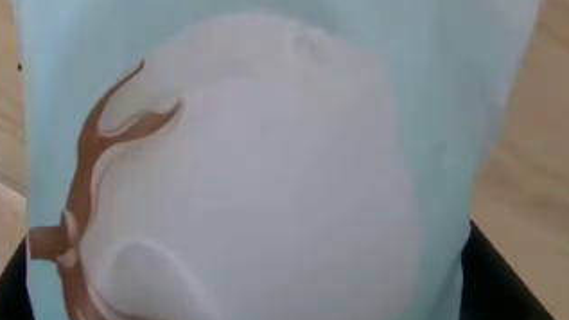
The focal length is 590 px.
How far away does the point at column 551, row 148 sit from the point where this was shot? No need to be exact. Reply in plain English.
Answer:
I'd say 0.31 meters.
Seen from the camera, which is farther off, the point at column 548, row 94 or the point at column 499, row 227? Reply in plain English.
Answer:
It's the point at column 548, row 94.
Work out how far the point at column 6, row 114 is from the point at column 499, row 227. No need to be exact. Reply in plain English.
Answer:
Around 0.22 meters.
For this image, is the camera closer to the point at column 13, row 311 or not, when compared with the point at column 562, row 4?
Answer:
yes
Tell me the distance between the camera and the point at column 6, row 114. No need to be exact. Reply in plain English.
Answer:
0.23 meters from the camera.
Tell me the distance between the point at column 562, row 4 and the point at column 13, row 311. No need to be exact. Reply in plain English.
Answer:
Straight line: 0.36 meters.
